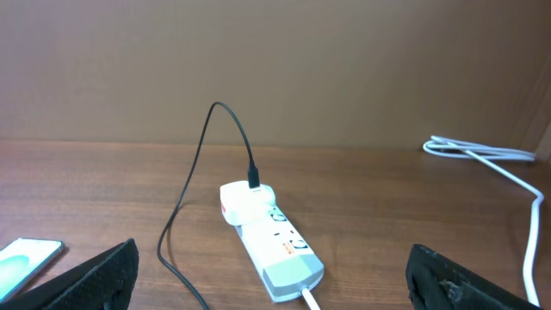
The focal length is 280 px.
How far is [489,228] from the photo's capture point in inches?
15.33

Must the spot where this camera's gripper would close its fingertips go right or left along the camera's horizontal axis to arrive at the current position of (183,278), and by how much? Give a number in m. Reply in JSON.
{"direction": "left", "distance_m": 0.099}

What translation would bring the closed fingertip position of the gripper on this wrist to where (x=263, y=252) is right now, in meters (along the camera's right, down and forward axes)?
(-0.011, 0.076, 0.218)

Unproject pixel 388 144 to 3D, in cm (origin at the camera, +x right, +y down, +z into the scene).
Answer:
(26.8, -2.3, 64.4)

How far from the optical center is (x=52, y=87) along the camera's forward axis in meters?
0.620

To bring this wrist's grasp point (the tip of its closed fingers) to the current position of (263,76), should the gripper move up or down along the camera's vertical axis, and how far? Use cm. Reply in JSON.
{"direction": "up", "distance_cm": 19.9}

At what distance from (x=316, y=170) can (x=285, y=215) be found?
15.5 centimetres

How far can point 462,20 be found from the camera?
0.525 meters

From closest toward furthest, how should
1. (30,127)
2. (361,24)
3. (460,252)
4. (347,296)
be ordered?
(347,296) → (460,252) → (361,24) → (30,127)

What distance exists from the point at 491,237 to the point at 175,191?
1.553 feet

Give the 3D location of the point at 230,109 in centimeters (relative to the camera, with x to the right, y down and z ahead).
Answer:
(-9.2, -9.7, 60.8)

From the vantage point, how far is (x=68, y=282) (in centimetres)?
6.4

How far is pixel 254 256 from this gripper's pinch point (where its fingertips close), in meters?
0.240

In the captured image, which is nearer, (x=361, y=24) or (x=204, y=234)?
(x=204, y=234)

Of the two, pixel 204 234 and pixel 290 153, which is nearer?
pixel 204 234

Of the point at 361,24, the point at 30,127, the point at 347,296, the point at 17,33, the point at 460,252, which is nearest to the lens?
the point at 347,296

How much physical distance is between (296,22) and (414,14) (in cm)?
22.3

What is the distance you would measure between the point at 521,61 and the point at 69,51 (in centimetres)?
92.5

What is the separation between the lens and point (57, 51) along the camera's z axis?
1.915 ft

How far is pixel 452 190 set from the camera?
0.480 metres

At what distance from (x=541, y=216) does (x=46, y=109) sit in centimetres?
97.8

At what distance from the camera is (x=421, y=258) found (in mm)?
87

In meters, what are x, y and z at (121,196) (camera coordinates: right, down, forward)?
(-0.248, 0.070, 0.457)

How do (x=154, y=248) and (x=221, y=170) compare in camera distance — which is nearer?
(x=154, y=248)

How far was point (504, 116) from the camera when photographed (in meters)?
0.601

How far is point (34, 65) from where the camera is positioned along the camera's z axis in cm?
59.9

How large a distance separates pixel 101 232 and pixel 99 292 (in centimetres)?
36.2
